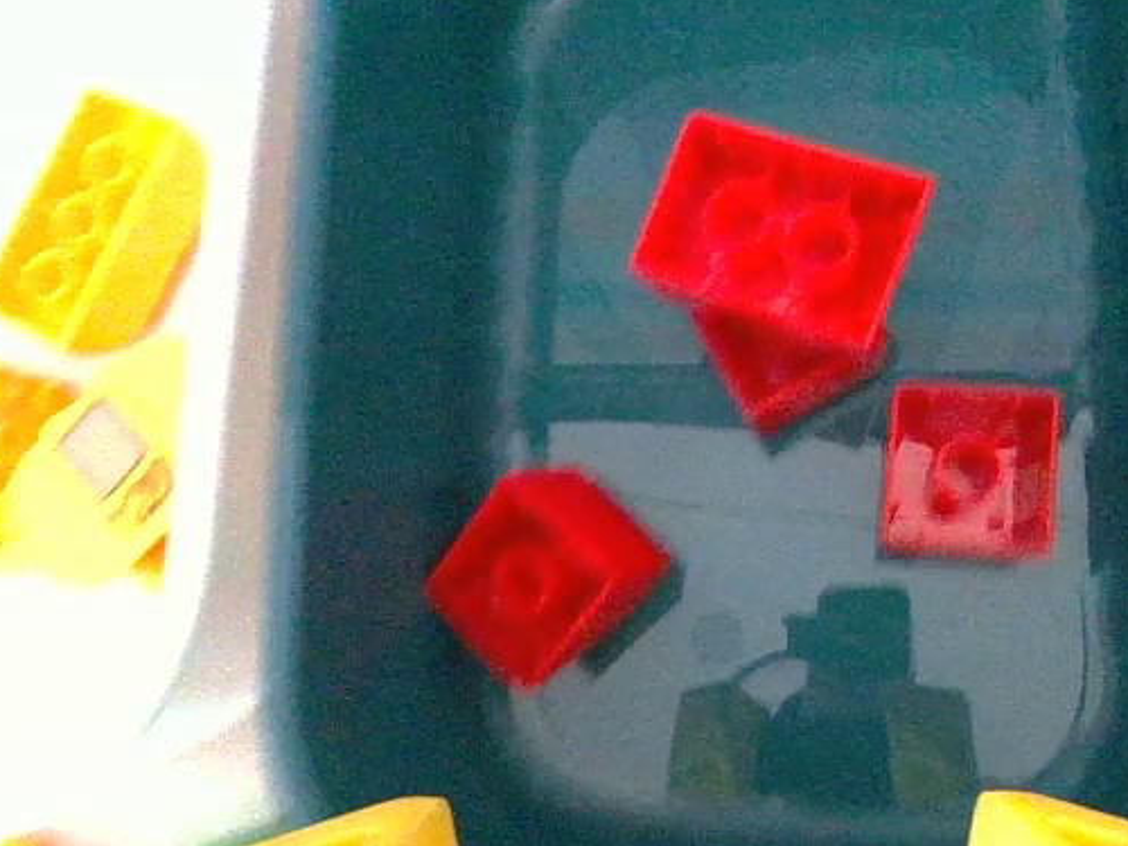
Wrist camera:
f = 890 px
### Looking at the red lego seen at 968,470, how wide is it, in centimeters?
3.3 cm.

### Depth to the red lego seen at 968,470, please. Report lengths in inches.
7.0 in.

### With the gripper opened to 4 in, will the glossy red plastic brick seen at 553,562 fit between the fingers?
Yes.

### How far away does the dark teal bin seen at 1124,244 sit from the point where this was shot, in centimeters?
18.0 cm.

